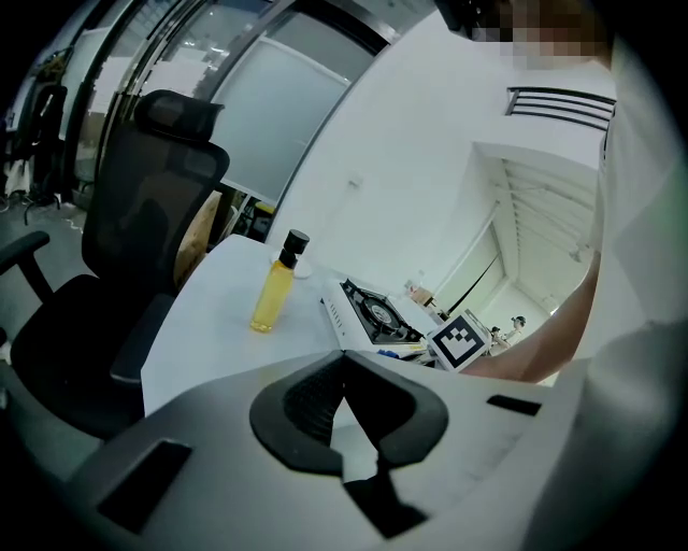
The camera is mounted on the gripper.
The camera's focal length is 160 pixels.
Please tell me the depth of the spot at pixel <313, 266> as seen from the camera. ~69.0 centimeters.
distance from camera to the spot at pixel <358, 184>? ~110.6 centimeters.
How far from the camera would you say the spot at pixel <428, 131> is? ~98.5 centimeters.
How far away from the viewer does the spot at pixel <300, 309> sit? ~41.2 centimeters.
